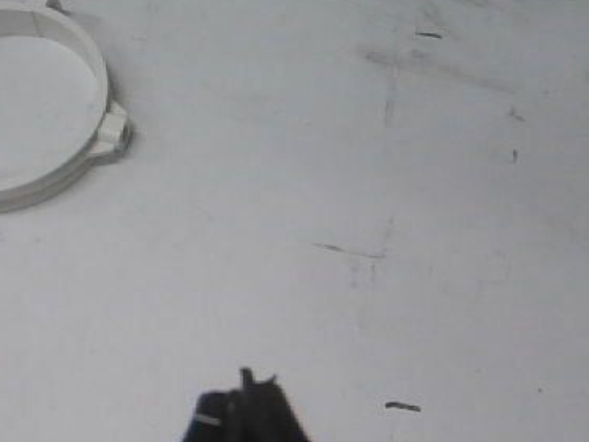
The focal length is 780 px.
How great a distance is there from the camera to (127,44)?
0.44m

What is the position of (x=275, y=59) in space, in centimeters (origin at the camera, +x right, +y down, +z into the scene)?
(-1.1, -9.1, 44.0)

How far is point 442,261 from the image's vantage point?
1.274 ft

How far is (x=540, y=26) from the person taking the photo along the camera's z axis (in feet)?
1.51

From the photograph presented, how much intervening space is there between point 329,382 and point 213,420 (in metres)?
0.26

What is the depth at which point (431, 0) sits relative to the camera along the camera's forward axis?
46.6 centimetres

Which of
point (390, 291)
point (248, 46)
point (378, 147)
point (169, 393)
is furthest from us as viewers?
point (248, 46)

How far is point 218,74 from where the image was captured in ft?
1.42

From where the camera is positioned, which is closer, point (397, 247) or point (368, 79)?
point (397, 247)

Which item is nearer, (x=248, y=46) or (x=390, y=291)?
(x=390, y=291)

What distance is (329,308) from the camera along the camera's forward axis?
37.3cm

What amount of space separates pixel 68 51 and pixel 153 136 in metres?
0.08

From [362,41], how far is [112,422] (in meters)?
0.25

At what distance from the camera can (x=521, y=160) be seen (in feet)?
1.37

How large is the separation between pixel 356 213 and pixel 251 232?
0.177 feet

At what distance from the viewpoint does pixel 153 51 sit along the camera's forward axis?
439mm

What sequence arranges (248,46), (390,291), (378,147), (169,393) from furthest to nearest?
(248,46)
(378,147)
(390,291)
(169,393)

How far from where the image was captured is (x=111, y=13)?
45.0 centimetres

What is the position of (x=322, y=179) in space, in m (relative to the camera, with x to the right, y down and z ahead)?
(0.015, -0.022, 0.406)

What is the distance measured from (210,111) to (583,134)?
0.20 m

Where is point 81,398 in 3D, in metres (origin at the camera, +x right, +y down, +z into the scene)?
(-0.097, 0.081, 0.345)

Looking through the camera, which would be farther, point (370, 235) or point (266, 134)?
point (266, 134)

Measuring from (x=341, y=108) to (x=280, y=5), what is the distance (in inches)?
3.13
